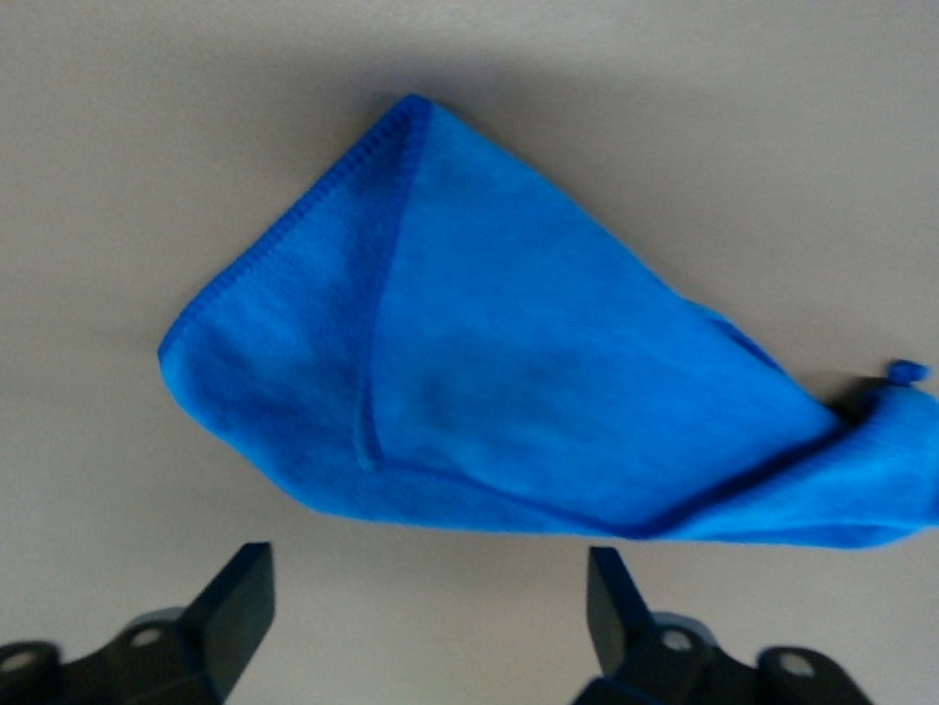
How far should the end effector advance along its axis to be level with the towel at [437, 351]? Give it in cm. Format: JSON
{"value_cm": 5.8}
